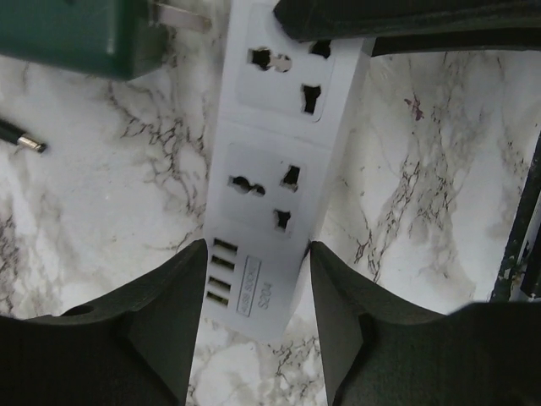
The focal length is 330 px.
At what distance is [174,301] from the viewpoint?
0.316ft

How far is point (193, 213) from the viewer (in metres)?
0.180

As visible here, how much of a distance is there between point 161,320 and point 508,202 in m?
0.212

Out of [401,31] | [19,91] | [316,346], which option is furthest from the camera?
[316,346]

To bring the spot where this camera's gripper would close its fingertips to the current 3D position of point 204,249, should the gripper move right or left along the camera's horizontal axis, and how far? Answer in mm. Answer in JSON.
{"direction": "left", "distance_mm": 22}

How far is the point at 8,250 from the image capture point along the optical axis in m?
0.177

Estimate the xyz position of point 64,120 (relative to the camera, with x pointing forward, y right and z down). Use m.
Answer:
(0.151, -0.096, -0.040)

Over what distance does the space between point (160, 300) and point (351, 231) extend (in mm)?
136

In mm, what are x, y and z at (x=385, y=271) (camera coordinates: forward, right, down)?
(214, 73, 41)

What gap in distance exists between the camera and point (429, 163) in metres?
0.183

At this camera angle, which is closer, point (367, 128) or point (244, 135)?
point (244, 135)

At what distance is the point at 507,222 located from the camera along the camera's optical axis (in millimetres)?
209

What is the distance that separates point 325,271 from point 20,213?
0.160 m

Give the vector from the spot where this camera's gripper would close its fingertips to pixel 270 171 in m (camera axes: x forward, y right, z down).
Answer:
(-0.020, 0.006, -0.033)

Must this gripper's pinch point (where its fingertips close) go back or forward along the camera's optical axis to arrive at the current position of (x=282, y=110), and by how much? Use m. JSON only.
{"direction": "back", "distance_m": 0.029}

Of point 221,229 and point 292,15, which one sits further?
point 221,229

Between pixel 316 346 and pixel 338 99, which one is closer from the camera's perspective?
pixel 338 99

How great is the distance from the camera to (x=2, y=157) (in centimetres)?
15.5

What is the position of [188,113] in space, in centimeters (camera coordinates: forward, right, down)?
(15.7, -4.0, -4.4)

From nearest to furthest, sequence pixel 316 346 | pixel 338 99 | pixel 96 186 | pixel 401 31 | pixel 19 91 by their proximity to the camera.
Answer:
pixel 401 31, pixel 338 99, pixel 19 91, pixel 96 186, pixel 316 346

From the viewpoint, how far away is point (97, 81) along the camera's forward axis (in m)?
0.146

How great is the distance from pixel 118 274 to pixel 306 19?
0.166 metres

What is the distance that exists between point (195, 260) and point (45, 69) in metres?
0.107

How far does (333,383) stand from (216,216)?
80 millimetres

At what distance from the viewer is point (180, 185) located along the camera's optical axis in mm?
172

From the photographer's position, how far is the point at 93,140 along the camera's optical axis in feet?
0.514

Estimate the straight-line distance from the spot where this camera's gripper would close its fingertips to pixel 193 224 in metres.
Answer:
0.051
